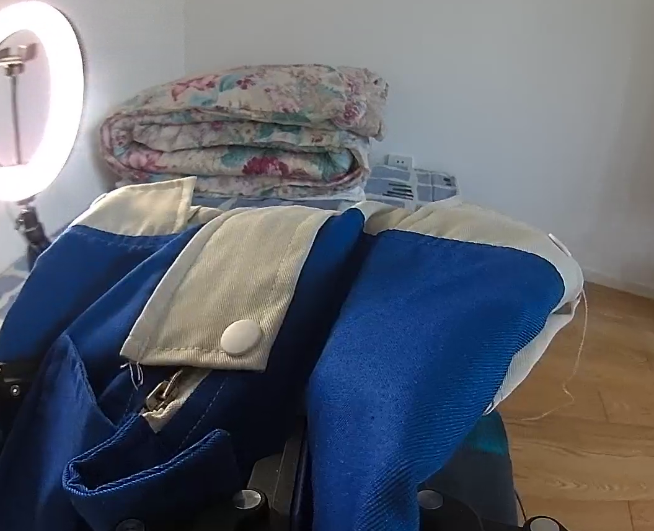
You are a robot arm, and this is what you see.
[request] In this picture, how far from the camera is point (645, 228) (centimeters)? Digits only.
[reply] 112.2
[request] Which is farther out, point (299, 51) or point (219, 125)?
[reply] point (299, 51)
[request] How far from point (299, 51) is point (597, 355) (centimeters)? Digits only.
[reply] 133.1
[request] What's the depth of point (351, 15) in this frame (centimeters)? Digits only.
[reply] 105.5
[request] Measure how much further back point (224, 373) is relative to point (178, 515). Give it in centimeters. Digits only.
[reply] 4.0
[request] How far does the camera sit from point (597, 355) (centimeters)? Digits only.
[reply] 90.2
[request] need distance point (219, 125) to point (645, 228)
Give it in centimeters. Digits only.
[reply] 151.2
